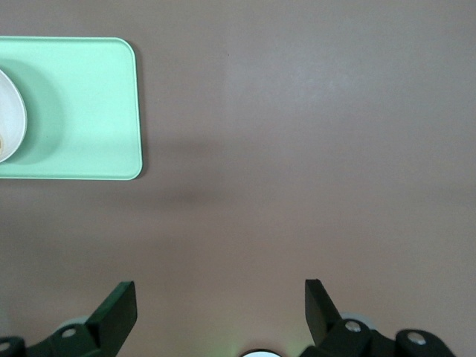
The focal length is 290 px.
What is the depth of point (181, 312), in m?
0.66
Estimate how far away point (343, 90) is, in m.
0.54
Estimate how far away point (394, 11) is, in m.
0.50
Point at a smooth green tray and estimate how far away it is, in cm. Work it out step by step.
Pixel: (76, 82)
Edges: (71, 38), (71, 178)
Span in pixels = 178 - 38 = 140 px
Real span: about 26.8 cm
Distance from the camera = focal length * real span / span in pixels = 290 * 26.8 / 140 = 55.5 cm
